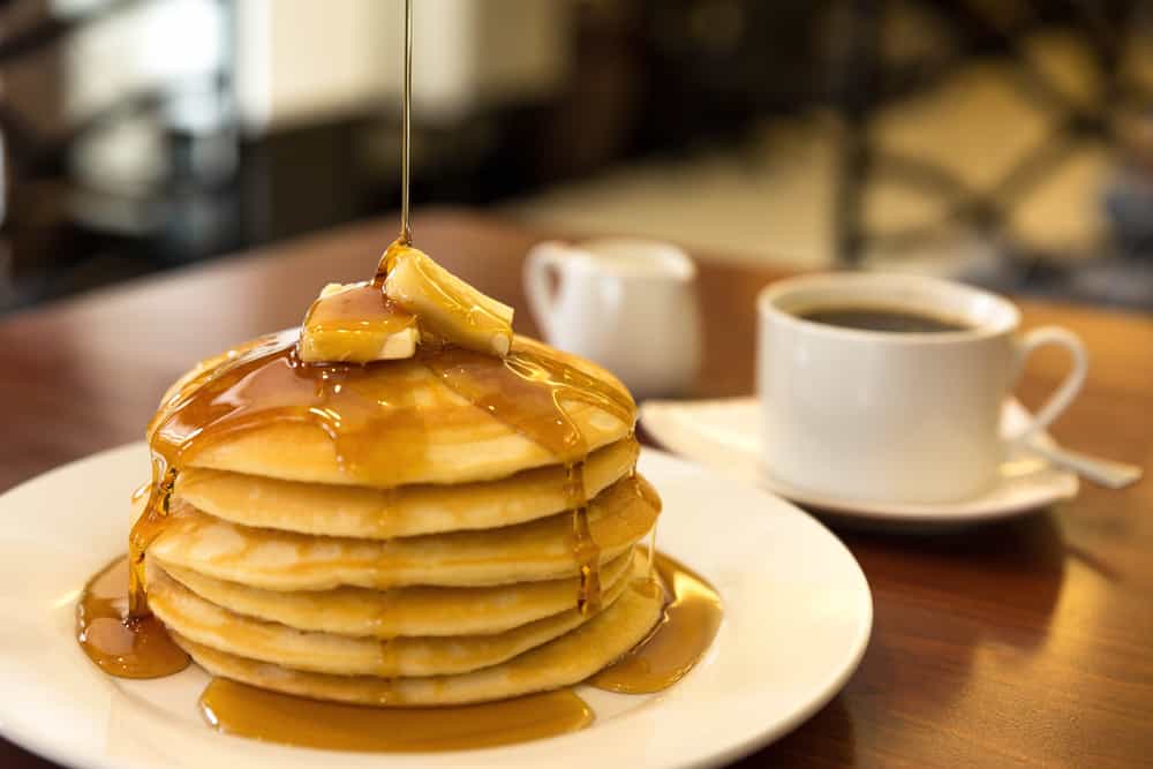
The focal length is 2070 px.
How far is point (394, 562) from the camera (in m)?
0.51
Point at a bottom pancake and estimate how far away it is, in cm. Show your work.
Position in the image: (469, 685)
Edges: (200, 664), (653, 626)
Apparent size = √((653 − 200)² + (664 − 626)²) = 455 px
True size ≈ 11.7 cm
Depth = focal length × true size ÷ apparent size = 2070 × 11.7 ÷ 455 = 53.2 cm
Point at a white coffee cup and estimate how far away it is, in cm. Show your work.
Position in the image: (894, 389)
Edges: (760, 391), (1083, 382)
Apparent size = √((1083 − 760)² + (391 − 382)²) = 323 px
True size ≈ 10.7 cm
Depth = focal length × true size ÷ apparent size = 2070 × 10.7 ÷ 323 = 68.6 cm
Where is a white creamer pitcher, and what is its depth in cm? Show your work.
Position in the image: (619, 308)
Edges: (529, 253), (698, 356)
Apparent size = √((698 − 529)² + (356 − 253)²) = 198 px
True size ≈ 7.9 cm
Depth = focal length × true size ÷ apparent size = 2070 × 7.9 ÷ 198 = 82.6 cm
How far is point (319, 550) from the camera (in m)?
0.52
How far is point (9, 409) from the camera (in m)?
0.75
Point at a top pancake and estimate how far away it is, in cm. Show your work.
Position in the image: (399, 415)
Edges: (153, 422), (634, 412)
Apparent size = √((634 − 153)² + (422 − 412)²) = 481 px
True size ≈ 12.2 cm
Depth = focal length × true size ÷ apparent size = 2070 × 12.2 ÷ 481 = 52.5 cm
